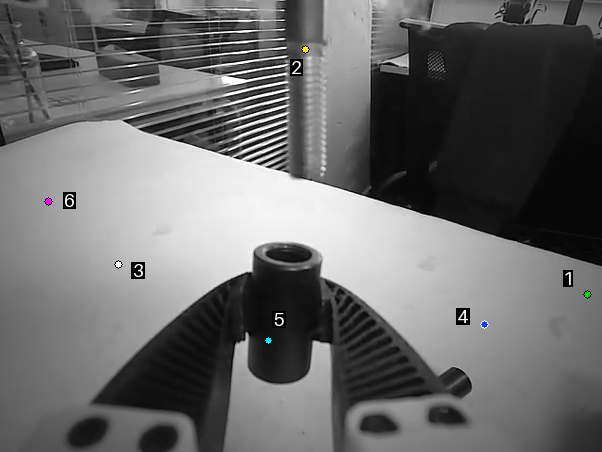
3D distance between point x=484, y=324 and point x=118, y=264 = 34 centimetres
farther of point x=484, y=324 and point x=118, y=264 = point x=118, y=264
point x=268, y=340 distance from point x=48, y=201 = 50 centimetres
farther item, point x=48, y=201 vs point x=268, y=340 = point x=48, y=201
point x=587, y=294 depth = 39 centimetres
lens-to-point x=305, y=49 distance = 10 centimetres
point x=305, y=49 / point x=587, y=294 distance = 40 centimetres
